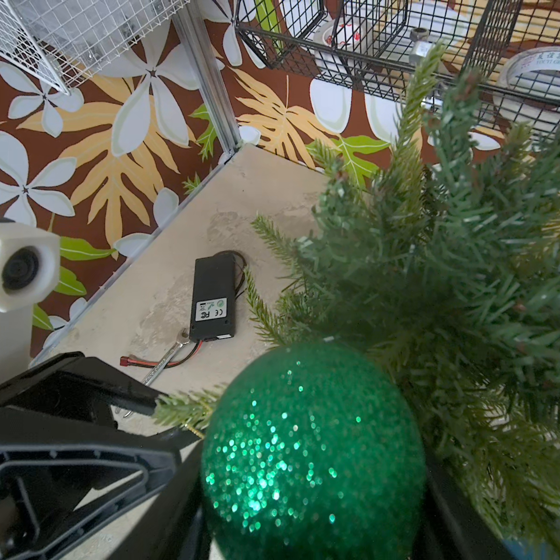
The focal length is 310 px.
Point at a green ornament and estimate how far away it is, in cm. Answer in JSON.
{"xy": [315, 463], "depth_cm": 6.3}
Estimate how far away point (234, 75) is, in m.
0.61
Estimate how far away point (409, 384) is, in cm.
13.1
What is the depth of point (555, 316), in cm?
11.2
